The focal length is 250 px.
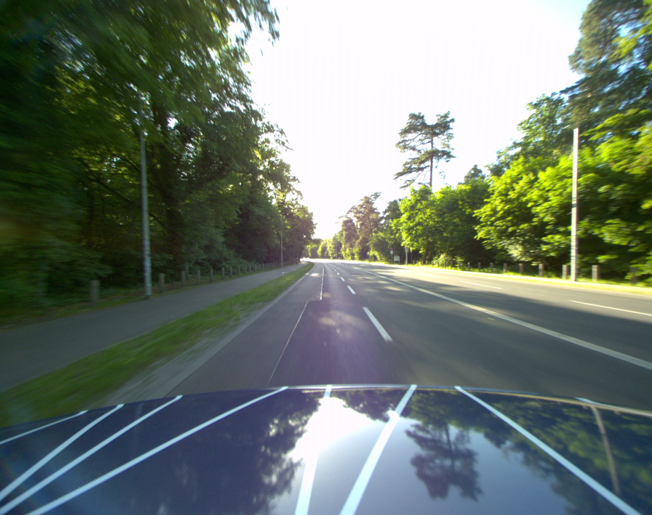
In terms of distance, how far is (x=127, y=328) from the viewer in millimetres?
6222

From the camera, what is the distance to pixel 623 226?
40.2 ft

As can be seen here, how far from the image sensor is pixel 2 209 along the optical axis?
6.13 m

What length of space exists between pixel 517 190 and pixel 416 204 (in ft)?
42.9

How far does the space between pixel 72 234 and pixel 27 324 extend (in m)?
2.45

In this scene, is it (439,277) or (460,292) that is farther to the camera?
(439,277)

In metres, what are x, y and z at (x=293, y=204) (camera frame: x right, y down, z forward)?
(-5.76, -9.38, 44.81)

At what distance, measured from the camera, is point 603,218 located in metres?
13.5

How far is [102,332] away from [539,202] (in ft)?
77.3

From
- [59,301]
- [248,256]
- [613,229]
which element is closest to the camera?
[59,301]

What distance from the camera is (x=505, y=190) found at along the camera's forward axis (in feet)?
69.7

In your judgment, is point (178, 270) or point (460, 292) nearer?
point (460, 292)

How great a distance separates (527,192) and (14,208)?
25777 mm

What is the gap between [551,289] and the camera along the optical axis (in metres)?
10.7

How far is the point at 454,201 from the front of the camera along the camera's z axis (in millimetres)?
28955

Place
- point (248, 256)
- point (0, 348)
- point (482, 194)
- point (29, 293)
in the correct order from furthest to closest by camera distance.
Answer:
1. point (248, 256)
2. point (482, 194)
3. point (29, 293)
4. point (0, 348)

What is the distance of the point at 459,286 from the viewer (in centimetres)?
1217

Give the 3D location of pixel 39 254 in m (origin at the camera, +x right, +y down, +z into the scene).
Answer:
(-7.48, -0.09, 6.65)

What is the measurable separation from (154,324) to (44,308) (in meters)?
3.31

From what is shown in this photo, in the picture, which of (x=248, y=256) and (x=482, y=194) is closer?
(x=482, y=194)

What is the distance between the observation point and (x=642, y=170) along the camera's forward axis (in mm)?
11504

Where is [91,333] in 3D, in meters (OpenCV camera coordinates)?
(-5.41, 1.77, 5.83)

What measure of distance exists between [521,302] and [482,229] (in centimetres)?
1701
